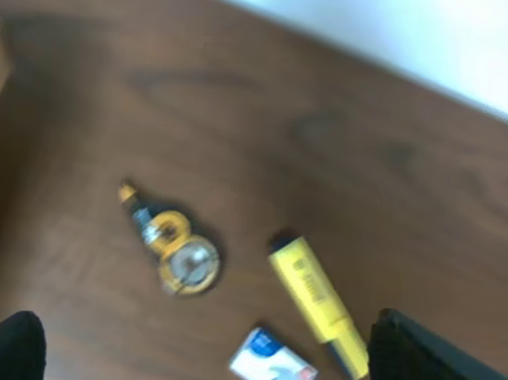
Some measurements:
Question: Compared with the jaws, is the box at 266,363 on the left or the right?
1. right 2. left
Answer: 1

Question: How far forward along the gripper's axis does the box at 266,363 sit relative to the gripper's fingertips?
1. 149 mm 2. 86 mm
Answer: 1

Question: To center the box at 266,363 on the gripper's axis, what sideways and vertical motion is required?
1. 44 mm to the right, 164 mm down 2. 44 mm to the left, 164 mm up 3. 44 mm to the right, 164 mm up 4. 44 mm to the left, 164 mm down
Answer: 1

